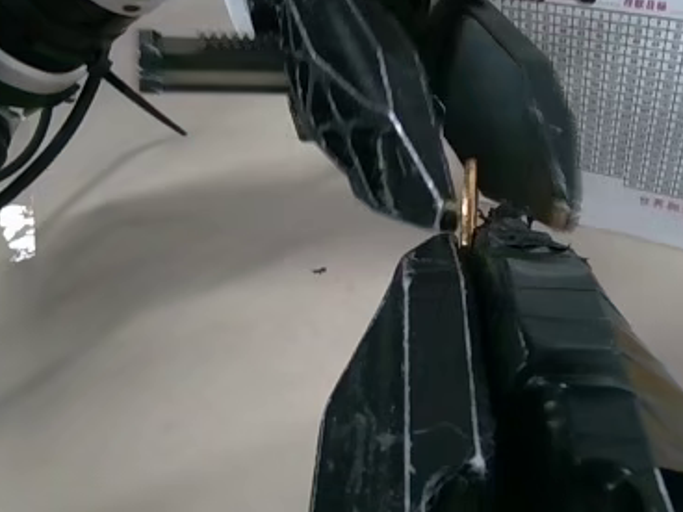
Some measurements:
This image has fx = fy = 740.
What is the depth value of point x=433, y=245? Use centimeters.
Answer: about 8.6 centimeters
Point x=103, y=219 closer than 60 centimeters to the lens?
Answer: yes
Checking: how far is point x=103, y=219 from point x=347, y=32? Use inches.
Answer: about 10.1 inches
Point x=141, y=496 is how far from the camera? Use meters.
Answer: about 0.272 meters
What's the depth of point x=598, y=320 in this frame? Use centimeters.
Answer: about 6.9 centimeters
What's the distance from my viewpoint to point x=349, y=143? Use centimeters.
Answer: about 14.2 centimeters
